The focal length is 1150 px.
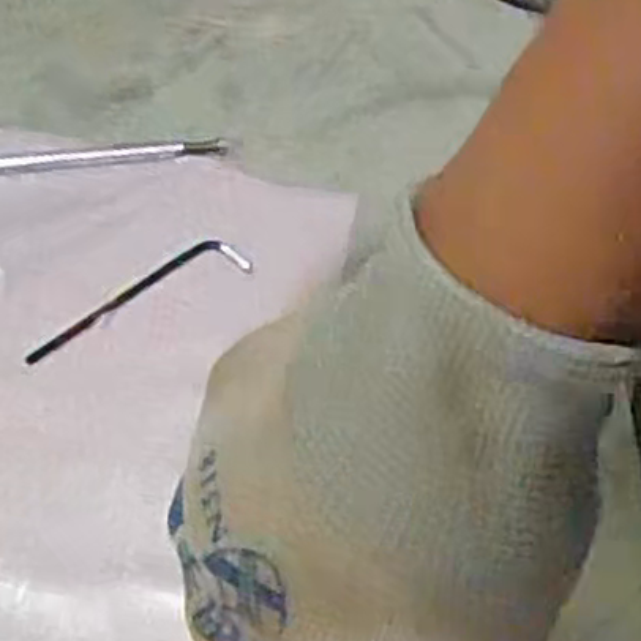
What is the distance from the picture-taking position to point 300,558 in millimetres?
232

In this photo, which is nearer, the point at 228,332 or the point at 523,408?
the point at 523,408

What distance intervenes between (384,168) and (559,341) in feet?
1.246

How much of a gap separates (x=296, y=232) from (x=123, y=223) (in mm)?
82

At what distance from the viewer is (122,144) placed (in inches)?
22.97

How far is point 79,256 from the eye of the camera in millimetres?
537

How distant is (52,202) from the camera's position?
1.812ft

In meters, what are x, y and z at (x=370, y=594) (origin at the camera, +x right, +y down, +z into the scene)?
(0.010, 0.056, 0.230)

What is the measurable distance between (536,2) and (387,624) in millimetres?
532

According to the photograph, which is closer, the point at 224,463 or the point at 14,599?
the point at 224,463

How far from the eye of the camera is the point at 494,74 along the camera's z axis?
63.8 centimetres

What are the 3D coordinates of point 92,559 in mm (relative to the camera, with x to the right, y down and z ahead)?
(-88, 93, 437)

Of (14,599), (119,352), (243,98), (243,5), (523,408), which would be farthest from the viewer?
(243,5)

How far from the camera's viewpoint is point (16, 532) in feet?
1.455

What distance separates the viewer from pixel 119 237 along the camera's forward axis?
546mm

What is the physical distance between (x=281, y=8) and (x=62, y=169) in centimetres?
18.4

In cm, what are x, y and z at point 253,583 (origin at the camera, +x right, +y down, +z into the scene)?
(-1.4, 5.5, 23.7)

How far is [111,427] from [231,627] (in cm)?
24.7

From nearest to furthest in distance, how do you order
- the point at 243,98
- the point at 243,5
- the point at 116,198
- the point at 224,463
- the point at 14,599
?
1. the point at 224,463
2. the point at 14,599
3. the point at 116,198
4. the point at 243,98
5. the point at 243,5

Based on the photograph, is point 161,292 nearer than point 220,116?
Yes

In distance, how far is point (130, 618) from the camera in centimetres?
42.2

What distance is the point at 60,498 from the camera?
45.4 cm

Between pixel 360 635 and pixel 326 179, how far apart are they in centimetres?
37.5
